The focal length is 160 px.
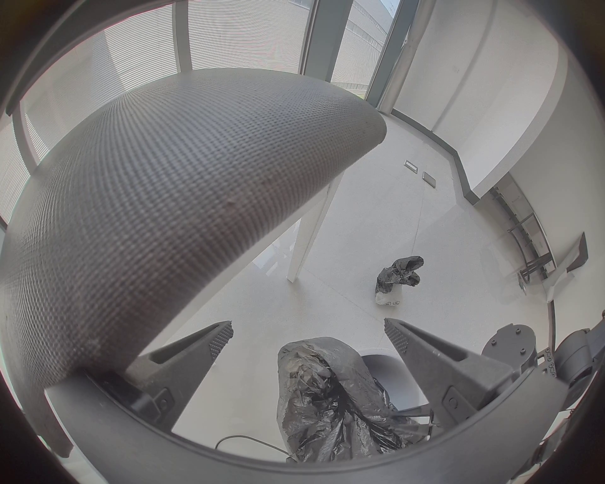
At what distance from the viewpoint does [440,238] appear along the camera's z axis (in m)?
0.690

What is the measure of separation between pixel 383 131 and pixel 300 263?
275 mm

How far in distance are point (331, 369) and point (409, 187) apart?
3.370 feet

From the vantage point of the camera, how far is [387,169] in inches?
34.69

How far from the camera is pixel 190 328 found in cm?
36.0

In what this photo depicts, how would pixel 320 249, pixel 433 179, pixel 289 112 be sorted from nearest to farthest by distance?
pixel 289 112
pixel 320 249
pixel 433 179

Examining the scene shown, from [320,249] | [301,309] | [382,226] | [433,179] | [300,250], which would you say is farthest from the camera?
[433,179]

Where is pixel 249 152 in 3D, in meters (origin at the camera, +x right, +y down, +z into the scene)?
(-0.018, -0.030, 0.048)

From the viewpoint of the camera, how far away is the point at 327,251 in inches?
21.42

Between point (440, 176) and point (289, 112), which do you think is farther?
point (440, 176)

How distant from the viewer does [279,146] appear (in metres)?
0.054

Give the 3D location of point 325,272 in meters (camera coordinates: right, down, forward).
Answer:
(0.075, 0.093, 0.509)

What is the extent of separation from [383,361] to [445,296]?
22.88 inches

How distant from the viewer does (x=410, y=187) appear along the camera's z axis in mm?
846

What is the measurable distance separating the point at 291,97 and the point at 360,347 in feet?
1.794

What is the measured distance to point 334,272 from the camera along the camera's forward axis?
0.513 metres

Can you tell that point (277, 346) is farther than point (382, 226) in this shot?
No

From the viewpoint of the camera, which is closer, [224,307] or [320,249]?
[224,307]

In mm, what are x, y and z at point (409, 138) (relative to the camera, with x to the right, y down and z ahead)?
(1136, -1104, 1343)

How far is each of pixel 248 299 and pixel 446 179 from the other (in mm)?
1708

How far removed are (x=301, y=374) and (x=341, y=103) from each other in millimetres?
289

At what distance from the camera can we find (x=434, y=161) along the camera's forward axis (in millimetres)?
1201

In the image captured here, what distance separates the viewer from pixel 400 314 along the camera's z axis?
0.478 m
